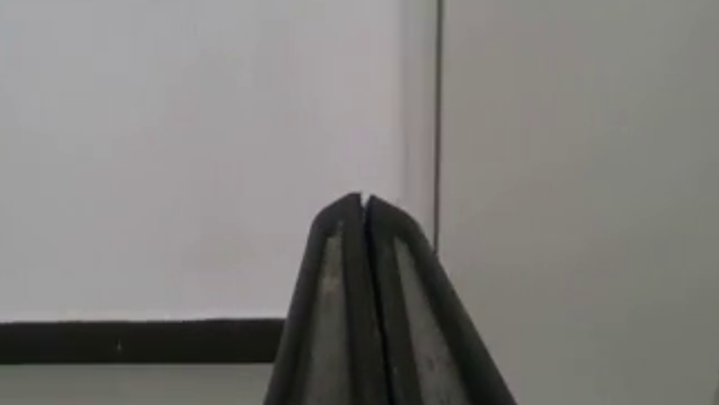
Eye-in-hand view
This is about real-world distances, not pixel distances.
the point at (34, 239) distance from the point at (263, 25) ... 38 cm
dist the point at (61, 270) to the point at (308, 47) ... 41 cm
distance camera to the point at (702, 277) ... 56 cm
